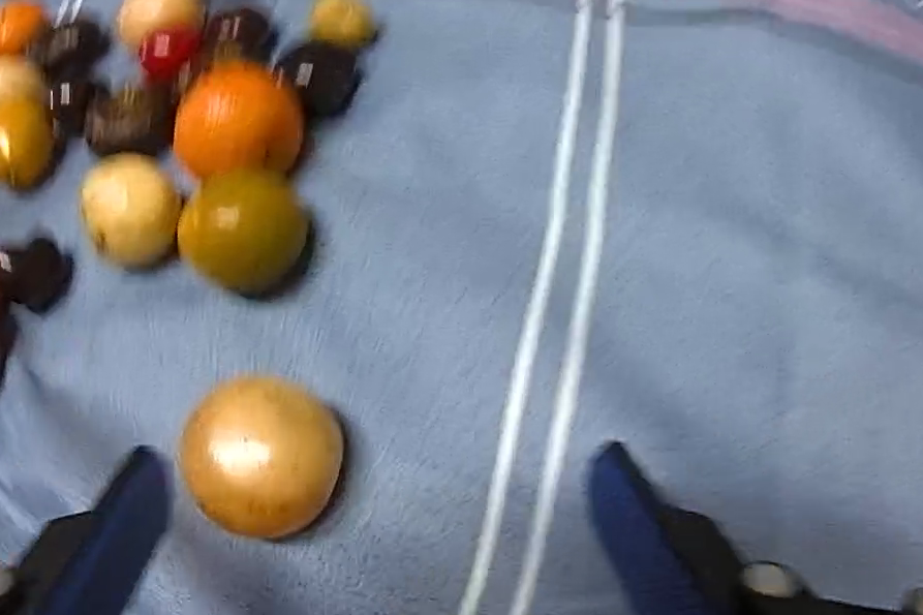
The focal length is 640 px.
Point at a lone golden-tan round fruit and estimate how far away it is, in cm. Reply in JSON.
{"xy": [263, 456], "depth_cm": 16.0}
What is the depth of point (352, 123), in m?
0.237
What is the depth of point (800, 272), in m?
0.168
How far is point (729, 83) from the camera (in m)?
0.204
